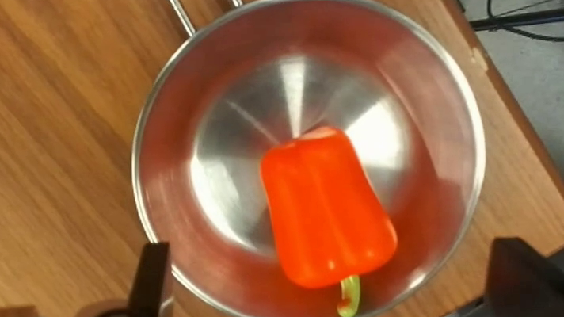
3D distance between point (248, 8) and the silver pan seen at (169, 174): 7.8 cm
straight-line distance the red-orange pepper seen at (328, 210) to point (24, 32): 14.8 cm
point (10, 66) to point (210, 149) dist: 9.4 cm
camera-to-silver pan seen at (169, 174) distance: 24.8 cm
point (81, 289) to point (85, 194) straight line: 5.0 cm
